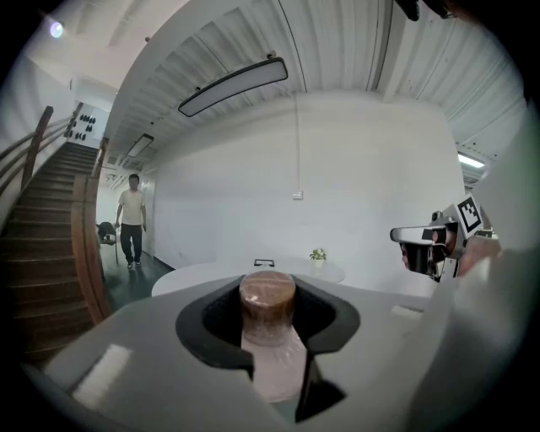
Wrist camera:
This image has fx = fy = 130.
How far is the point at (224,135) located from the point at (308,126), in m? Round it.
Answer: The distance is about 1.14 m.
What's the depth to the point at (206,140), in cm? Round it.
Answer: About 173 cm.
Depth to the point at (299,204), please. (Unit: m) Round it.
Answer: Estimated at 1.18 m.
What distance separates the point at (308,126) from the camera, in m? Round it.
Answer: Estimated at 1.17 m.
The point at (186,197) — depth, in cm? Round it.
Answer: It's about 181 cm away.
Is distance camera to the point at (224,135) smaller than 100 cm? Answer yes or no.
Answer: No.
